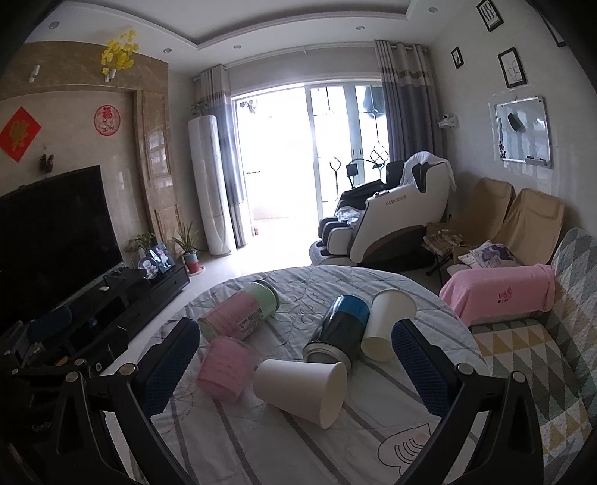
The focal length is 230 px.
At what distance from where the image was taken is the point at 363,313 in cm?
30.9

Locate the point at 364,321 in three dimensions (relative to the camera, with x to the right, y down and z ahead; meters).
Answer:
(0.096, 0.089, 0.298)

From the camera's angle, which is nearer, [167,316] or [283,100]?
[167,316]

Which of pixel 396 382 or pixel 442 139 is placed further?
pixel 442 139

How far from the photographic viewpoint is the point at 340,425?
0.636ft

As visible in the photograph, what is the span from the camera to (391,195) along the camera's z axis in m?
1.59

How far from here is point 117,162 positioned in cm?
147.0

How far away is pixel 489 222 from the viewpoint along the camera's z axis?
4.145ft

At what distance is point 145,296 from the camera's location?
1.50 meters

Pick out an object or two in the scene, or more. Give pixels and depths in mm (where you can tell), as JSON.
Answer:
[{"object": "striped cloth", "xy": [284, 440], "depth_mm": 183}, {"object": "pink cup", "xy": [228, 368], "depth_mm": 234}, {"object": "TV stand", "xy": [112, 299], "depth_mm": 1202}, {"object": "massage chair", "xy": [388, 220], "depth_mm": 1655}, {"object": "pink blanket", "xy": [500, 291]}, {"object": "white paper cup", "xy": [302, 392], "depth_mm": 186}]

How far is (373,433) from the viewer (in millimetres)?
177

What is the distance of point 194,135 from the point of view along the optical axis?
223.1 centimetres

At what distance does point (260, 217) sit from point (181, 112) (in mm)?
1974

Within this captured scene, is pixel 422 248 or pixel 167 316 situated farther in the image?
pixel 422 248

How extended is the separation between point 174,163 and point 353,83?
2.37 meters

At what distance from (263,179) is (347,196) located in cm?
157.5

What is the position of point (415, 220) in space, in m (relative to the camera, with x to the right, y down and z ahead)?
(1.003, -0.291, 1.698)

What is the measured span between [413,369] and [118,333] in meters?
0.17
